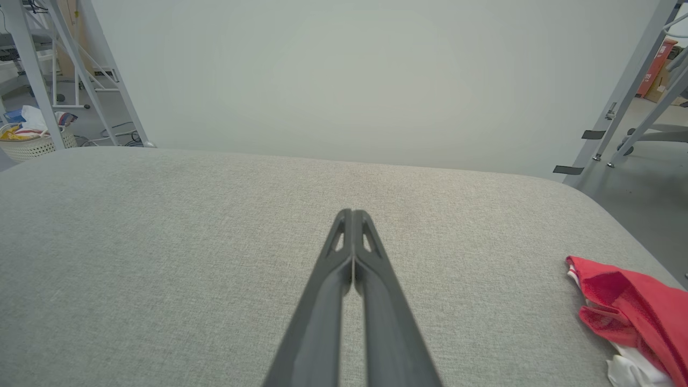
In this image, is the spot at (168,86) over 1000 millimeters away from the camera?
no
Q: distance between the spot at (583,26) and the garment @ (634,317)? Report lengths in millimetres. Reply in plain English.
The garment @ (634,317) lies at a distance from the spot at (583,26) of about 511 millimeters.
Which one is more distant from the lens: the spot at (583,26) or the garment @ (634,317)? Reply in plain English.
Between the spot at (583,26) and the garment @ (634,317), the object deeper in the scene is the spot at (583,26).
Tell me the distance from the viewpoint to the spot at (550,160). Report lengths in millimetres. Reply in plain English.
The depth of the spot at (550,160) is 613 millimeters.
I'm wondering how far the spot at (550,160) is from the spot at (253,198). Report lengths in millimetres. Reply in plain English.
Measured in 3D, the distance from the spot at (253,198) to the spot at (550,160) is 664 millimeters.
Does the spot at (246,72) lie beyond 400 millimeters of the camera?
yes
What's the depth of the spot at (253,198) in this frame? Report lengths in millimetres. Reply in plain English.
The spot at (253,198) sits 366 millimeters from the camera.
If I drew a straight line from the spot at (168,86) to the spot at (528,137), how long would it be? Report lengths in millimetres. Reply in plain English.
In the real scene, the spot at (168,86) and the spot at (528,137) are separated by 896 millimeters, point to point.
